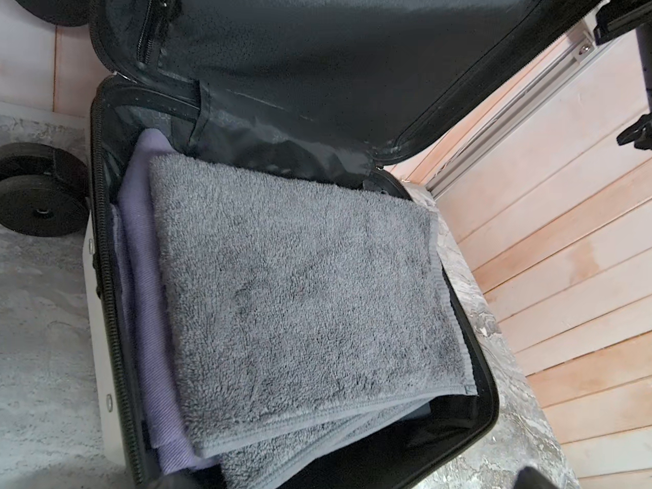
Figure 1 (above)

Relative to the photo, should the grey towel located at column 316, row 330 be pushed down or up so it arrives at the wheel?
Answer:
up
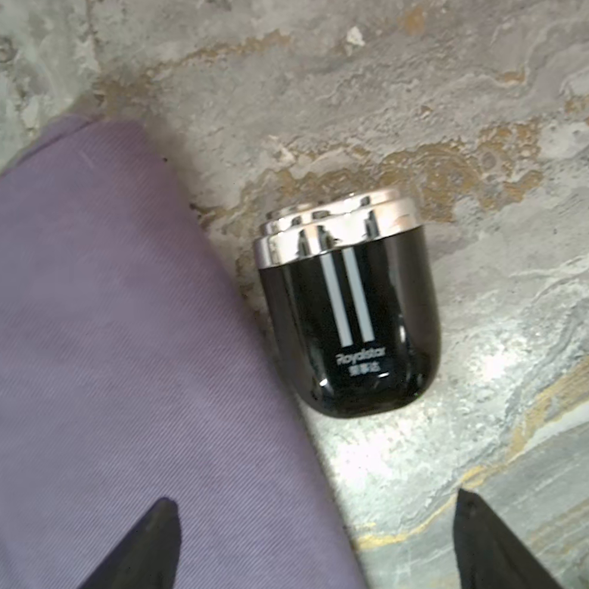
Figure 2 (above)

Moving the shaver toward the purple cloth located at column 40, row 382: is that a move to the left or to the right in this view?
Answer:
left
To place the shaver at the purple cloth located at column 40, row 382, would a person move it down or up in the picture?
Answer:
down
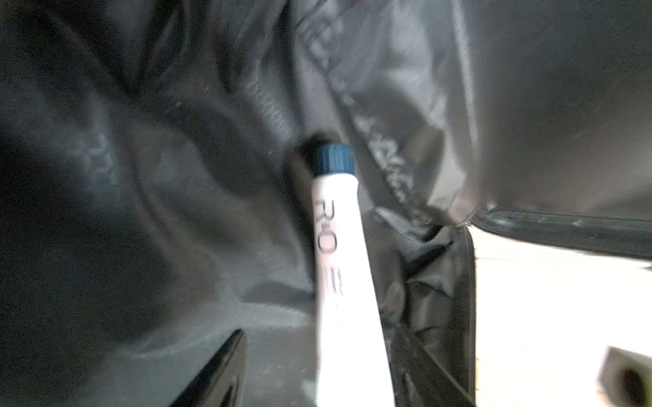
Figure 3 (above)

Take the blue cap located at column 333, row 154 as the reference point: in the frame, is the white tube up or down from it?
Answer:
down
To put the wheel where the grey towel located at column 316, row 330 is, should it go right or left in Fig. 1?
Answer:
right
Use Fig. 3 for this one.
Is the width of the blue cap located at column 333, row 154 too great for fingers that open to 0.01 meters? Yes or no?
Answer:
yes
